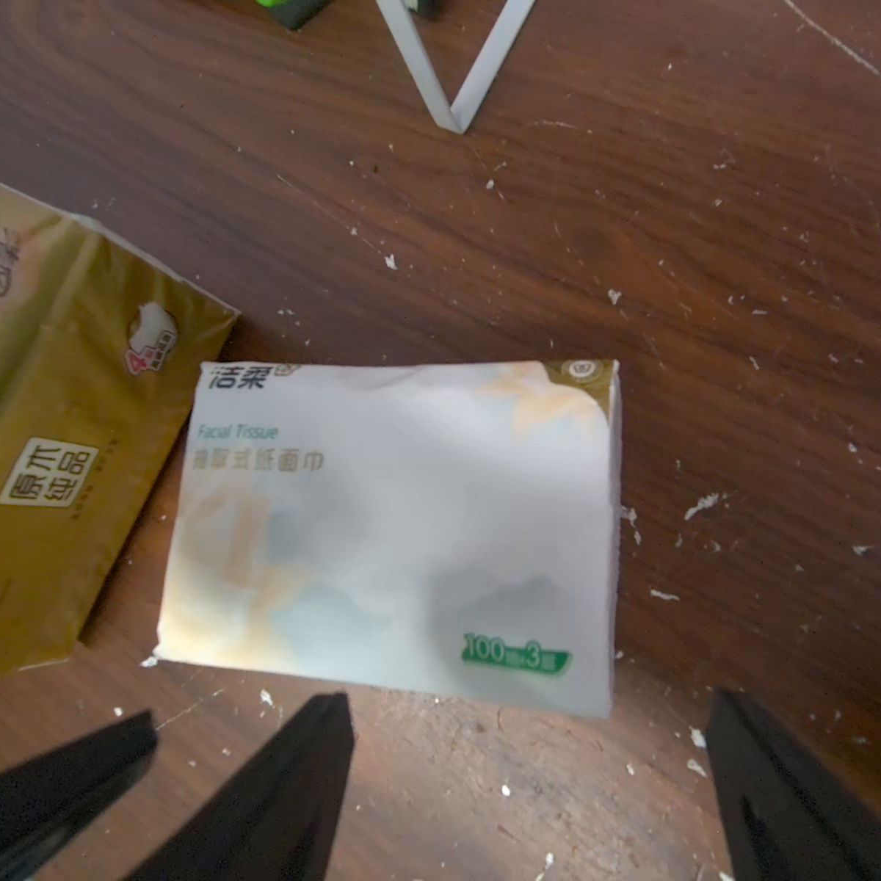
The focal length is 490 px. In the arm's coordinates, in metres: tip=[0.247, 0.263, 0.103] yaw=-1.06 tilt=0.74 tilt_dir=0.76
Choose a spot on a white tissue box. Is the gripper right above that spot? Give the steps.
White tissue box: pixel (393, 534)
Where the gripper would land: (557, 690)
Error right in the picture ≈ -0.044 m
Error up in the picture ≈ 0.036 m
Picture right, in the arm's axes = (cos(yaw), sin(yaw)) = (cos(-1.06), sin(-1.06)) = (0.489, -0.872)
Picture up, in the arm's axes = (-sin(yaw), cos(yaw)) = (0.872, 0.489)
Move = error right × picture right + error up × picture up = -0.044 × (0.489, -0.872) + 0.036 × (0.872, 0.489) = (0.010, 0.056) m
Target = tip + move = (0.247, 0.263) + (0.010, 0.056) = (0.257, 0.319) m
Length of the move = √(0.010² + 0.056²) = 0.057 m
Lined up (within 0.02 m)? 0.057 ≥ 0.02, so no
